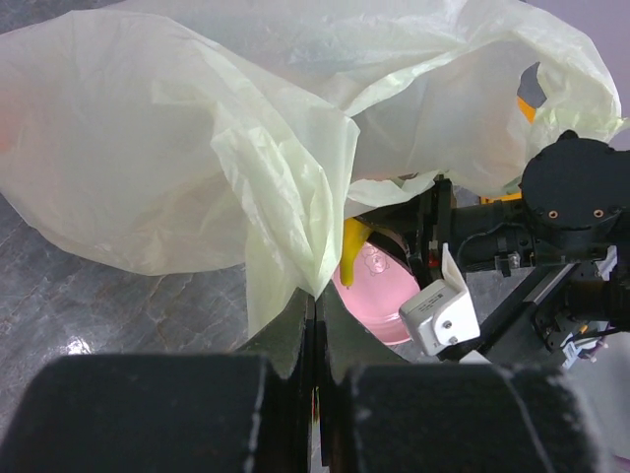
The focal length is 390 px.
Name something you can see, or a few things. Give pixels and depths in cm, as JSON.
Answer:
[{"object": "yellow banana", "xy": [351, 251], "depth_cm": 39.9}]

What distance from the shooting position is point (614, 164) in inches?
8.80

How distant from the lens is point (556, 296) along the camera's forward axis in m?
0.613

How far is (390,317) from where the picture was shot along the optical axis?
0.462m

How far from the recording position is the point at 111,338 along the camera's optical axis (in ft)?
1.113

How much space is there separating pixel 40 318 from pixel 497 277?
0.557 metres

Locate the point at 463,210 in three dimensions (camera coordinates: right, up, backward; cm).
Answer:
(11.7, 2.3, -31.7)

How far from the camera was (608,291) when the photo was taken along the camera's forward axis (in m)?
0.564

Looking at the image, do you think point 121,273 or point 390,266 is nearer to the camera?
point 121,273

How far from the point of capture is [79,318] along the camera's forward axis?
13.01 inches

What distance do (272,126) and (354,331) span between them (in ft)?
0.284

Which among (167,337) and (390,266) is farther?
(390,266)

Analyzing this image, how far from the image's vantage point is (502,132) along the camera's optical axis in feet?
1.030

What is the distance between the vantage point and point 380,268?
471mm

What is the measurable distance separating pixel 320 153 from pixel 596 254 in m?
0.235

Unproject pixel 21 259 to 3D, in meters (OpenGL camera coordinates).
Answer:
(-0.249, -0.018, -0.318)

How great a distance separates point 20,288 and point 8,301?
0.012 metres
